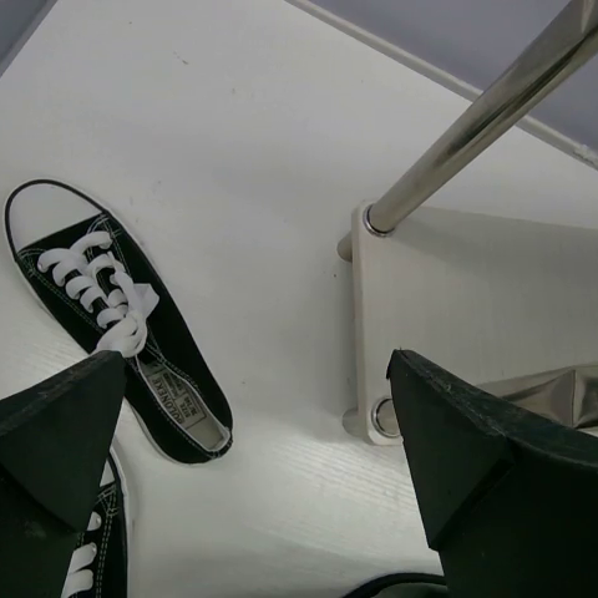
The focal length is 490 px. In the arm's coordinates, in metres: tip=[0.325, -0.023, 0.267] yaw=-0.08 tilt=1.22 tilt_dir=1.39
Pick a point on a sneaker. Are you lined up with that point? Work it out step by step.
Sneaker: at (87, 270)
Spot straight below the gripper: (191, 421)
Gap right in the image: about -0.078 m
Gap up in the image: about 0.100 m
Image right, in the arm's axes = (cos(yaw), sin(yaw)) = (cos(-0.08), sin(-0.08)) = (0.997, -0.080)
Image up, in the arm's axes = (-sin(yaw), cos(yaw)) = (0.080, 0.997)
Move = gap right * image right + gap up * image up = -0.078 * (0.997, -0.080) + 0.100 * (0.080, 0.997) = (-0.070, 0.106) m
Target = tip + move = (0.325, -0.023) + (-0.070, 0.106) = (0.255, 0.083) m
Length of the move = sqrt((-0.070)^2 + 0.106^2) = 0.127 m
Lined up (within 0.02 m)? 0.127 >= 0.02, so no
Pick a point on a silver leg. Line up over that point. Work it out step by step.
Silver leg: at (586, 25)
Spot straight below the gripper: (191, 421)
Gap right in the image: about 0.131 m
Gap up in the image: about 0.139 m
Image right, in the arm's axes = (cos(yaw), sin(yaw)) = (cos(-0.08), sin(-0.08)) = (0.997, -0.080)
Image up, in the arm's axes = (-sin(yaw), cos(yaw)) = (0.080, 0.997)
Move = gap right * image right + gap up * image up = 0.131 * (0.997, -0.080) + 0.139 * (0.080, 0.997) = (0.142, 0.128) m
Target = tip + move = (0.325, -0.023) + (0.142, 0.128) = (0.467, 0.105) m
Length of the move = sqrt(0.142^2 + 0.128^2) = 0.191 m
Lined up before the move (within 0.02 m)? 0.191 >= 0.02, so no
